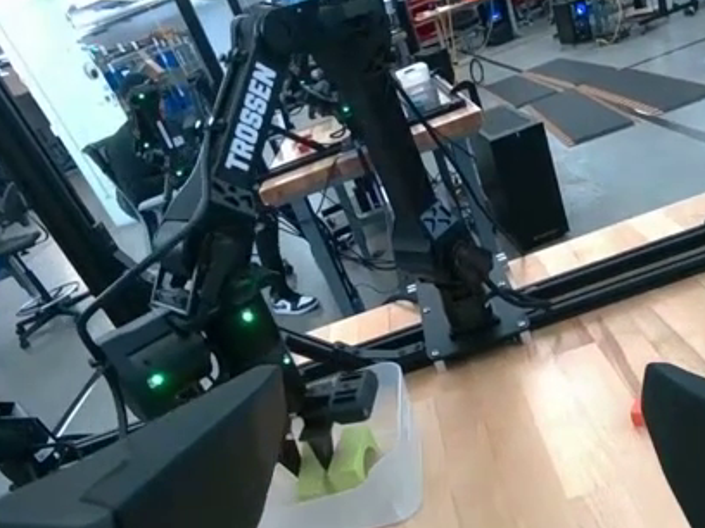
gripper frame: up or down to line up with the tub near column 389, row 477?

Down.

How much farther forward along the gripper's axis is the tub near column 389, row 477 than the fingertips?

28.3 cm.

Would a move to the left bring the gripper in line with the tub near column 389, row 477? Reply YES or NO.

YES.

